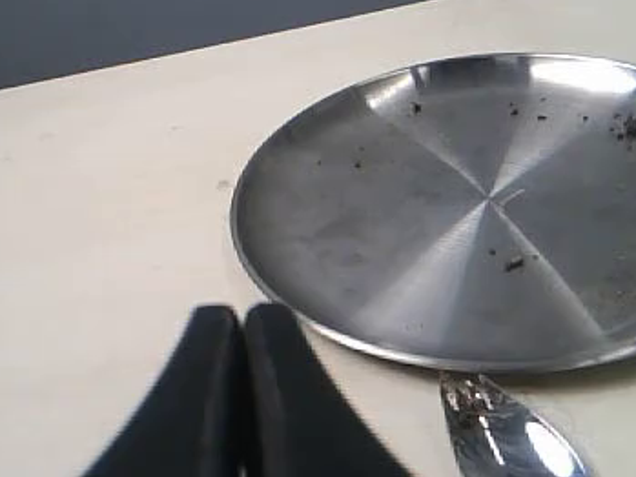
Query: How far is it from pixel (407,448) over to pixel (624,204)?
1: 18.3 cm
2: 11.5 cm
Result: 1
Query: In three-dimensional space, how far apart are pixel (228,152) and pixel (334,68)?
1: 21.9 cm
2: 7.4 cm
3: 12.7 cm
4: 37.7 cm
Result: 3
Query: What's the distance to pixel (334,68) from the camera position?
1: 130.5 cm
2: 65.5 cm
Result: 2
